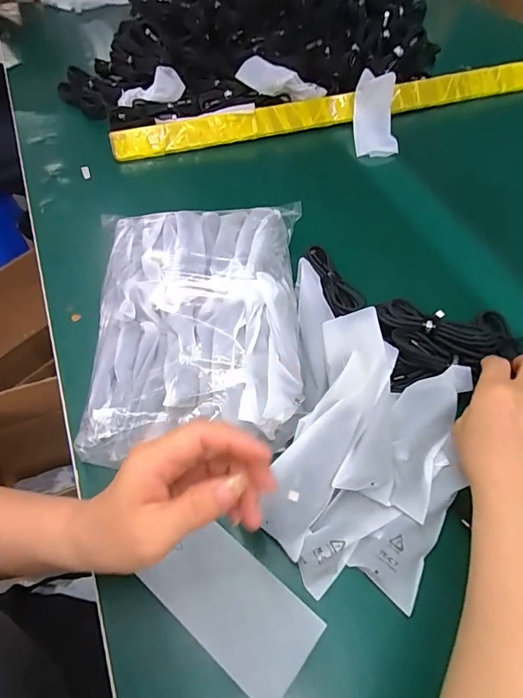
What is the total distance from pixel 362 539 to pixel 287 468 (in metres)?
0.08

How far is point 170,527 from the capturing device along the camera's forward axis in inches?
8.52

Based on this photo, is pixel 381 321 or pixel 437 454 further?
pixel 381 321

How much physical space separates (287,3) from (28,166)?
0.55 metres

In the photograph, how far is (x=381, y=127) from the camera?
0.64m

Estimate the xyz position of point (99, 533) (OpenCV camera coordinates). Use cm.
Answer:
(-9.1, 10.4, 22.9)

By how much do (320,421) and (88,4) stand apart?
3.736 ft

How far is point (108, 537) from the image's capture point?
22.5 cm

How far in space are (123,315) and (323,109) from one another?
49.1 cm

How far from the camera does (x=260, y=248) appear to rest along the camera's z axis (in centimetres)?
42.0

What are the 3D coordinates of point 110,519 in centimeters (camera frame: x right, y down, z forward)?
(-8.3, 9.5, 22.5)

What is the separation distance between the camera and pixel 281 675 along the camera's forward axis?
0.29 meters

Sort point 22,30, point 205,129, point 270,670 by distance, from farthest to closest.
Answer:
point 22,30, point 205,129, point 270,670

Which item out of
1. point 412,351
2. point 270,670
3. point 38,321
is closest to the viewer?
point 270,670

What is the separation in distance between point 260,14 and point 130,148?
1.289 ft

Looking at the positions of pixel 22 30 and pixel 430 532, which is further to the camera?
pixel 22 30

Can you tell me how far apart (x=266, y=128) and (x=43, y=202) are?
1.139 feet

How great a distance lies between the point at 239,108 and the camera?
63.3cm

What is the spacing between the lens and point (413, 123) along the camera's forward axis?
72.5 cm

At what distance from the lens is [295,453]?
318 millimetres

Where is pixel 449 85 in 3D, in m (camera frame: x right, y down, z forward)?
(0.309, -0.431, 0.694)

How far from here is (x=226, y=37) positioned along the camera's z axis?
0.76m
